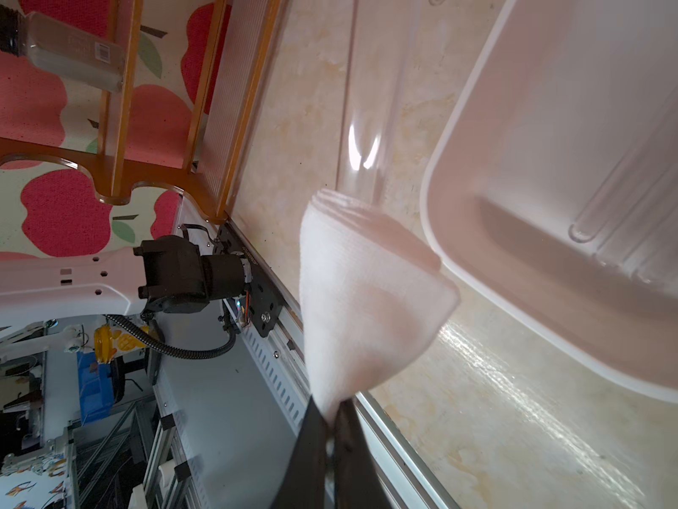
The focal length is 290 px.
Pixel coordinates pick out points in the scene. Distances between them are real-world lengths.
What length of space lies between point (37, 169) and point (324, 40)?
517 mm

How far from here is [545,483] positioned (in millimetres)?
204

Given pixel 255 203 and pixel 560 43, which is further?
pixel 255 203

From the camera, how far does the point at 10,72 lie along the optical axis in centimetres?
37.5

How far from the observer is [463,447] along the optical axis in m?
0.238

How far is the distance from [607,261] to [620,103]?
0.086 m

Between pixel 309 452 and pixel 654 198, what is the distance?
0.216 meters

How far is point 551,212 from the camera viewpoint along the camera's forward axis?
193 mm

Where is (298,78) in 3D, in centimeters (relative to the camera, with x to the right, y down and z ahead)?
(-5.2, -20.9, 35.5)

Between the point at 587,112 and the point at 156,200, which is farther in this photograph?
the point at 156,200

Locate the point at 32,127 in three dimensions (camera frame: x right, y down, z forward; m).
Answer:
(-0.480, -0.185, 0.417)

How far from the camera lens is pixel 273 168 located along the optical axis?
1.294 ft

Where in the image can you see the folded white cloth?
(363, 300)

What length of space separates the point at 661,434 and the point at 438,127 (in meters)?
0.227

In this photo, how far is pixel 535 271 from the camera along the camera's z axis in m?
0.198

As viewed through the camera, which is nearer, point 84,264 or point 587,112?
point 587,112

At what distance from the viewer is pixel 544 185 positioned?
0.195m

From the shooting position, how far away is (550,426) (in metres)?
0.201
